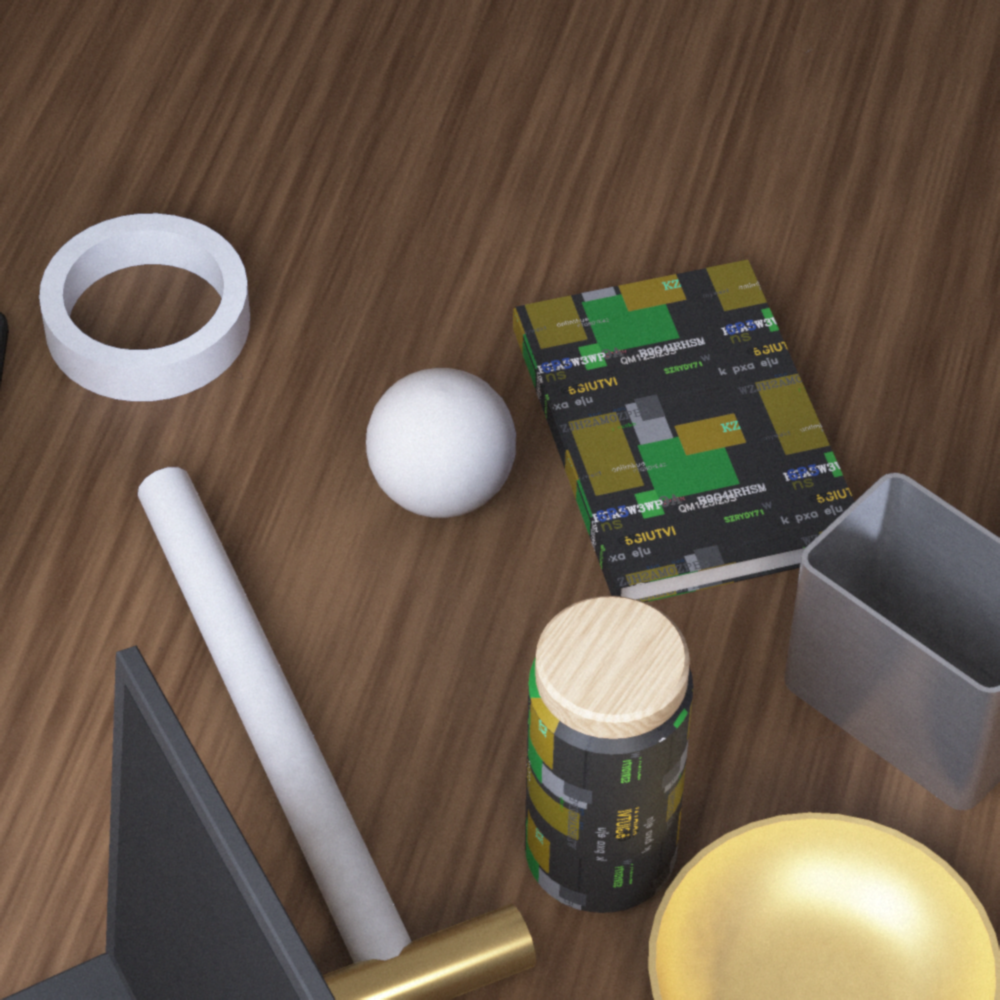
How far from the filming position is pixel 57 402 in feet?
4.59

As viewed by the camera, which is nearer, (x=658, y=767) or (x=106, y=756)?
(x=658, y=767)

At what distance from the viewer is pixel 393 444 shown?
1.31 meters

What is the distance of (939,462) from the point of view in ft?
4.53

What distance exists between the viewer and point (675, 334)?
4.613 feet

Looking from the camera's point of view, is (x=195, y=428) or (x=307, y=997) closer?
(x=307, y=997)

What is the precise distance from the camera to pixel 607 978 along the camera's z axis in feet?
3.98

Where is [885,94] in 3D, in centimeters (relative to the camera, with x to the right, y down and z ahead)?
(19.7, -20.7, 152.7)

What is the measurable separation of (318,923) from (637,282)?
0.37 meters

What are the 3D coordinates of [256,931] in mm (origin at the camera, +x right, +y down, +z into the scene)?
(-82, 145, 1007)

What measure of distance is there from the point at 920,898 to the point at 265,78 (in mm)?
572

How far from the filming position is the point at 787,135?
59.39 inches

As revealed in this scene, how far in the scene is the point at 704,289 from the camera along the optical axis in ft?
4.67

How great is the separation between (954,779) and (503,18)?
51.7 centimetres

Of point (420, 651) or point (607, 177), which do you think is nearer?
point (420, 651)

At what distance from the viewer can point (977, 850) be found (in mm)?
1252

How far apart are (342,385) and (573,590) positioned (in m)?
0.16

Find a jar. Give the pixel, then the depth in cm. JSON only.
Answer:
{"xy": [606, 753], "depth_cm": 113.2}

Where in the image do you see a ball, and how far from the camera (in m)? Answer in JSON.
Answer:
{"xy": [441, 442], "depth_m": 1.308}
